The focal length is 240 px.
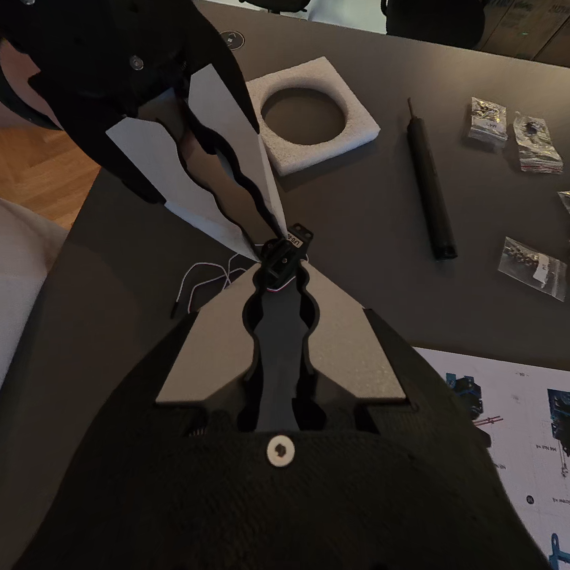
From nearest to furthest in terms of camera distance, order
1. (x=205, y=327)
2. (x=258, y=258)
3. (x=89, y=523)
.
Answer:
(x=89, y=523), (x=205, y=327), (x=258, y=258)

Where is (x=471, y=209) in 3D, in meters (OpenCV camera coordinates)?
(0.186, -0.076, 0.239)

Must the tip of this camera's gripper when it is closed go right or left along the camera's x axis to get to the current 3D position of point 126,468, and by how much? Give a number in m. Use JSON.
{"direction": "left", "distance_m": 0.032}

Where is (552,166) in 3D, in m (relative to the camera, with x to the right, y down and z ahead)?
(0.287, -0.127, 0.256)

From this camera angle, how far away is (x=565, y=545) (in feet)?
0.540

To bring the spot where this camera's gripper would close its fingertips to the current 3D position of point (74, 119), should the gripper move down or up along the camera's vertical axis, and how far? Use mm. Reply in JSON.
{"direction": "up", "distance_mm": 65}

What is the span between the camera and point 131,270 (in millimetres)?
206

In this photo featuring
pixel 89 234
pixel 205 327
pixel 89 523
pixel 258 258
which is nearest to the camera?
pixel 89 523

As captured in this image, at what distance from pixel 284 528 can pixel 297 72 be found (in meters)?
0.354

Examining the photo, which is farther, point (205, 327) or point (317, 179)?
point (317, 179)

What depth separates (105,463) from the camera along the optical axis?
0.052m

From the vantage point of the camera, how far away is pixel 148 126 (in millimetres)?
123

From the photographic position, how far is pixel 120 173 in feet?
0.402

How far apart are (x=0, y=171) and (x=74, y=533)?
223.2 cm

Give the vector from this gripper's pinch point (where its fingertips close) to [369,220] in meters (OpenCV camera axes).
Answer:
(0.083, -0.049, 0.077)

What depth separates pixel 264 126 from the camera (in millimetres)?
238

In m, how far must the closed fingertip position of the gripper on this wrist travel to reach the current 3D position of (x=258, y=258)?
0.018

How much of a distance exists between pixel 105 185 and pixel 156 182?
0.148m

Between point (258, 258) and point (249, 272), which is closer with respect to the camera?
point (249, 272)

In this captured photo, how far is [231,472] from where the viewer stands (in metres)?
0.047

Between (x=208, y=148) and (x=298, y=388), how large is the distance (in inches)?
7.21

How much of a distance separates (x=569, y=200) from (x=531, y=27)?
2696 mm

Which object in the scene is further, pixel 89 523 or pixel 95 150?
pixel 95 150

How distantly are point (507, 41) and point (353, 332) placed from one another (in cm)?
299.4

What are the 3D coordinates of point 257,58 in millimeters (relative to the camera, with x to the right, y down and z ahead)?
(-33, -268, 283)

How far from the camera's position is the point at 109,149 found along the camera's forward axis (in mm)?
119

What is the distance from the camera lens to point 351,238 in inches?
8.82
